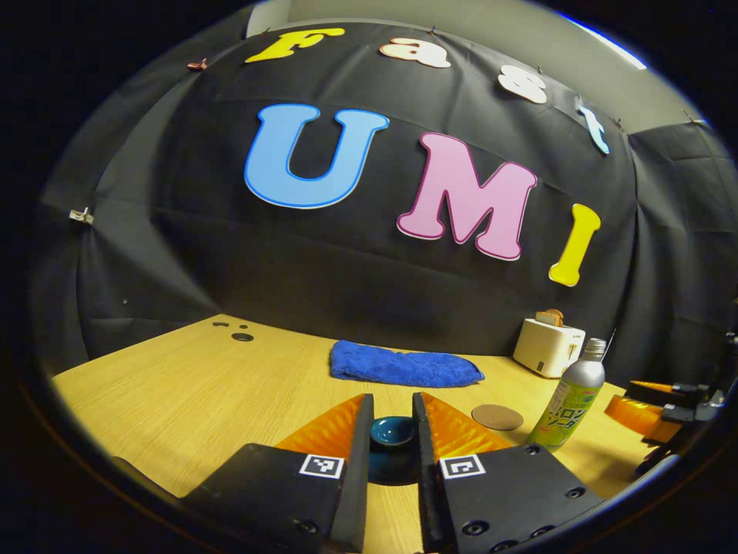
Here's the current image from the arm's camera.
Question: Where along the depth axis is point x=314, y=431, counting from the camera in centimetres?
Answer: 9.0 cm, roughly.

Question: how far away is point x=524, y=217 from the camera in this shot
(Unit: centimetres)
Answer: 55.4 cm, roughly.

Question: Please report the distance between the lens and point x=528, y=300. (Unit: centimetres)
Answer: Maybe 61.3 cm.

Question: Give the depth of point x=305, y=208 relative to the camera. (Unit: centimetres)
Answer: It's about 53.9 cm away.

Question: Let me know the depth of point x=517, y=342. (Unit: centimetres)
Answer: Roughly 64.8 cm.

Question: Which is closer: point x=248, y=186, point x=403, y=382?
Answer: It's point x=403, y=382.

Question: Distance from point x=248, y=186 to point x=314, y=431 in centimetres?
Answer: It's about 59.3 cm.

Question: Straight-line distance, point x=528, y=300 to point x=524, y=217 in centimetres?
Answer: 27.8 cm or so.

